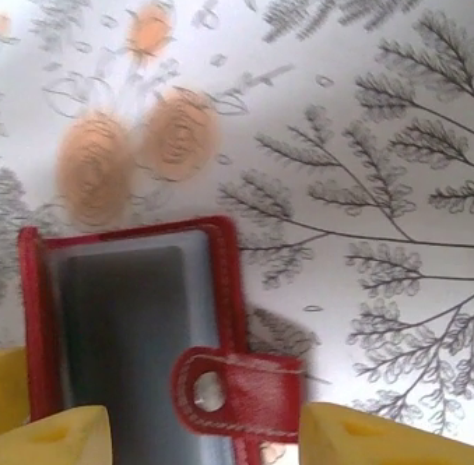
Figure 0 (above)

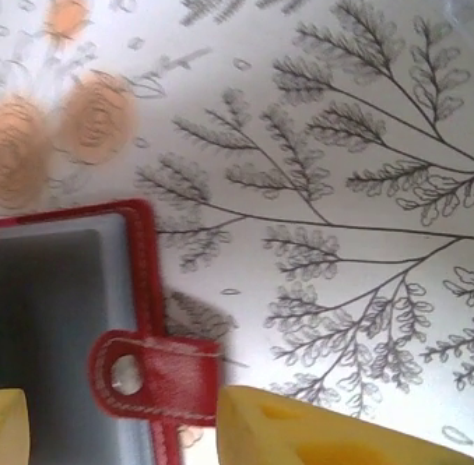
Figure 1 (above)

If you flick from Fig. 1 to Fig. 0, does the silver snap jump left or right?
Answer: Right.
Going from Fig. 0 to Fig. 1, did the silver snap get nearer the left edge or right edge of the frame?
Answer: Left edge.
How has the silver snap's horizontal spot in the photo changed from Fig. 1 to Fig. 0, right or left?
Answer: Right.
